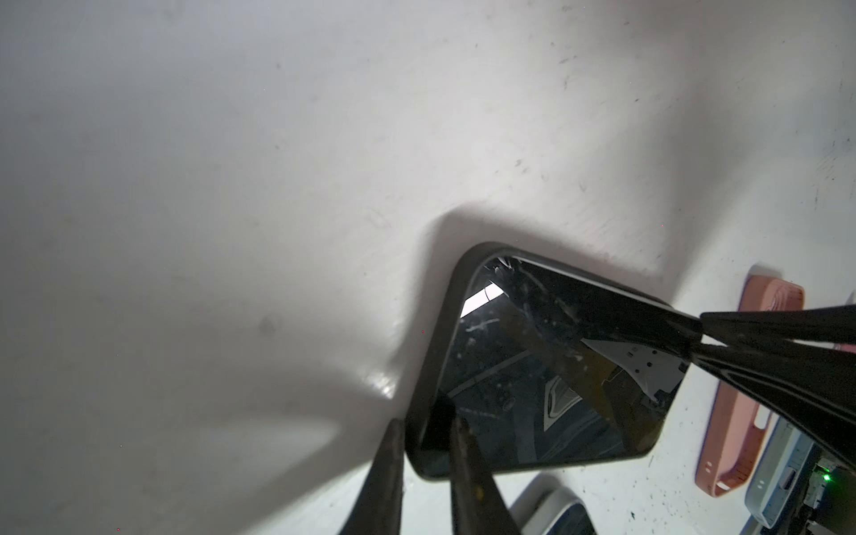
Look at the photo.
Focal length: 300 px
From the wrist cam's point of view, where is the black case near (437, 333) relative to the gripper's aim, horizontally and vertically?
right 0.4 centimeters; up 2.7 centimeters
Relative to my fingertips, how far to the side is the black phone near (533, 393)?
right 3.9 centimeters
Quick check: fingertips to the black case near (437, 333), along the approach axis, how far?
roughly 1.2 centimeters
